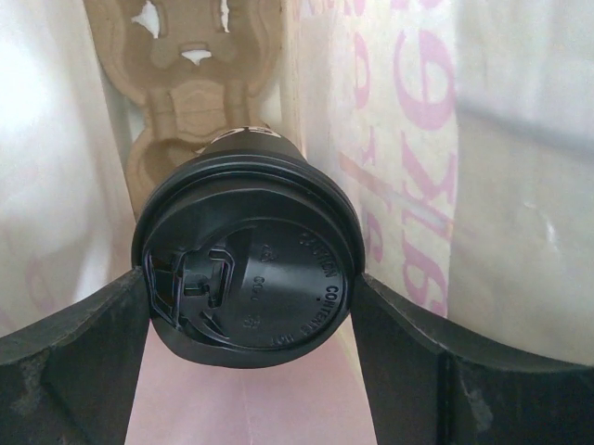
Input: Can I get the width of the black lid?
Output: roughly 8.0 cm
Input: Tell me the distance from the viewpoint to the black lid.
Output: roughly 13.4 cm
